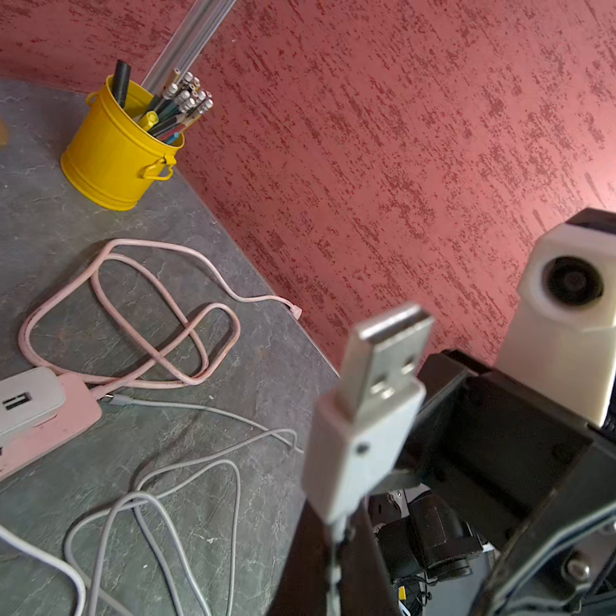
- how far forward must the claw go to be level with the white plug at pixel 2,409
(in cm)
- 8.1 cm
- How far left or right should I steer the arm to line up with the white plug at pixel 2,409? (in cm)
- left: 17.9 cm
